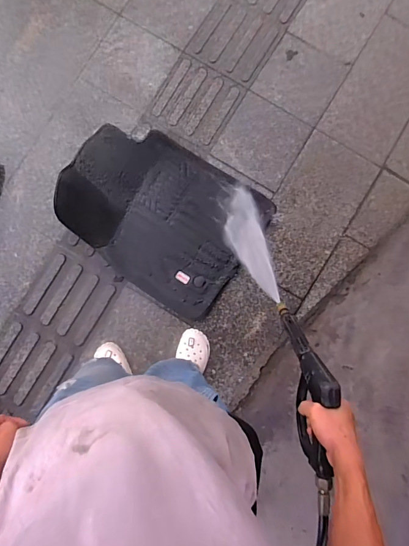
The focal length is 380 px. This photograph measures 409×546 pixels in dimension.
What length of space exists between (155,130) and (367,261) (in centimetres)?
94.5

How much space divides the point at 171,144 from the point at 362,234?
80.0cm

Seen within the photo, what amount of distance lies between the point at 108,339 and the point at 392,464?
111.6 centimetres

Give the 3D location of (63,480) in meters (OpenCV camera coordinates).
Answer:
(-0.151, 0.222, 0.404)

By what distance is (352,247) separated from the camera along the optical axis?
1.424 meters

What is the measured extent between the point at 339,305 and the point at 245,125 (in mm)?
783

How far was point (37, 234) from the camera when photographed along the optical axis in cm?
145.8

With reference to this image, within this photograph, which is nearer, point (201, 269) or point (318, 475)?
point (318, 475)

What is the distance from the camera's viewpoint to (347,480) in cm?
53.6

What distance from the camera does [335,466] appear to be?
567 millimetres

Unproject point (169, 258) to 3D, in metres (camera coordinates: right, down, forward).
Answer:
(-0.132, -0.054, 1.434)

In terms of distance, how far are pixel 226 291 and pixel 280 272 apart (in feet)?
0.705

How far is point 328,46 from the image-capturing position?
1.511 metres

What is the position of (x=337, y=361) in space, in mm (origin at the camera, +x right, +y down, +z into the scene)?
(478, 318, 1360)

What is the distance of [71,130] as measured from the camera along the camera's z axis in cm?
147.3

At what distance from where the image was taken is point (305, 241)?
4.720 feet

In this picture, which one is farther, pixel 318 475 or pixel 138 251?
pixel 138 251

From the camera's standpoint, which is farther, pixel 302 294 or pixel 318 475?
pixel 302 294

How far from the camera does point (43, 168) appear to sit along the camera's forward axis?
1.473m

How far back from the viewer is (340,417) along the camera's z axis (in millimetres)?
605

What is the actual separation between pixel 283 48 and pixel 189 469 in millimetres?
1610
